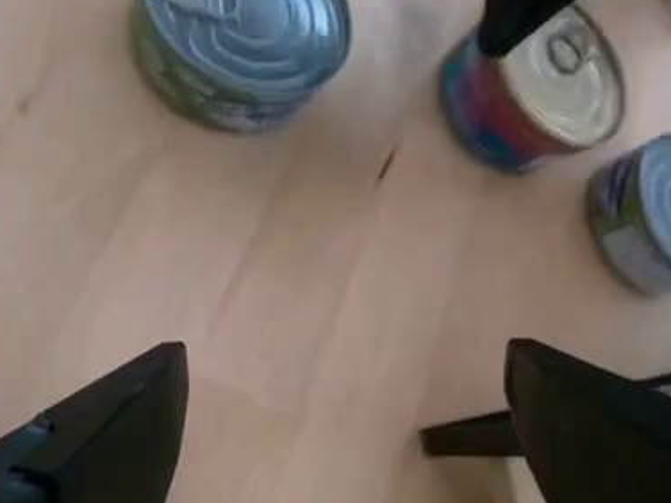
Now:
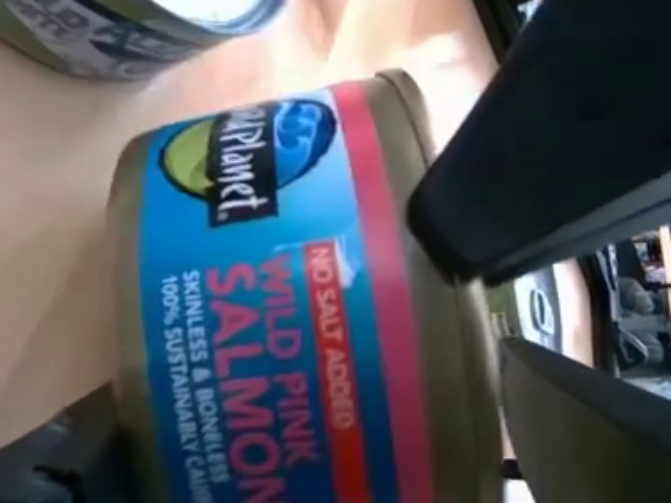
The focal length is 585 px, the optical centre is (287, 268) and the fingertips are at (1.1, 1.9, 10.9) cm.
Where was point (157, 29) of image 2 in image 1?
[268, 101]
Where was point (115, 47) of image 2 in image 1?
[255, 114]
